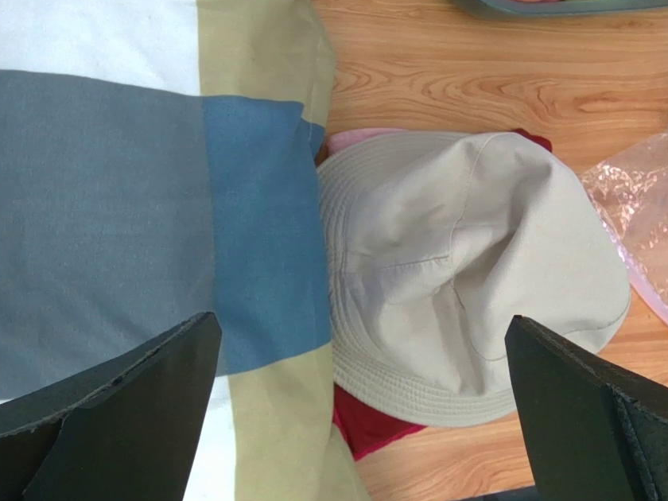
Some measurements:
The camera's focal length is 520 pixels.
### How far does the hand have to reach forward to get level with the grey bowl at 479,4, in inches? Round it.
13

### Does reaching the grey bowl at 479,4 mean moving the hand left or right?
right

